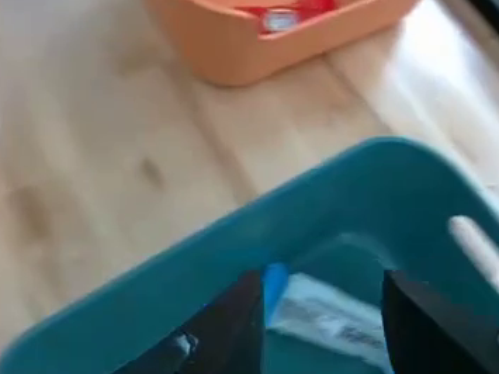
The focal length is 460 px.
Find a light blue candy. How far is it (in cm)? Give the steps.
Pixel: (328, 324)
Edge pixels: (323, 347), (347, 294)
Size in the image = sqrt((347 - 323)**2 + (347 - 294)**2) = 58 px
True size ~ 2.8 cm
Distance = focal length * true size / size in the image = 460 * 2.8 / 58 = 22.2 cm
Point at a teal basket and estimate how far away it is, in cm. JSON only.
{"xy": [408, 207], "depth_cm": 22.4}
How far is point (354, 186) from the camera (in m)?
0.21
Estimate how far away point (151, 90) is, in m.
0.28
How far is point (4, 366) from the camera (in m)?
0.14
